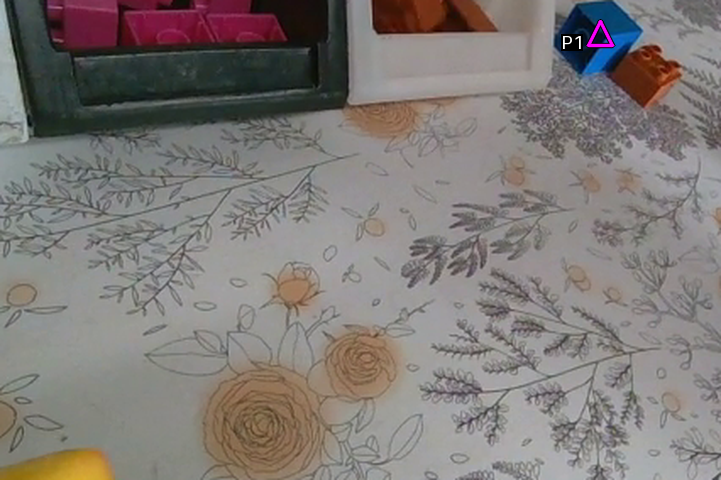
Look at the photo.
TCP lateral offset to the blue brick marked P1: right by 108 mm
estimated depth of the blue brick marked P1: 404 mm
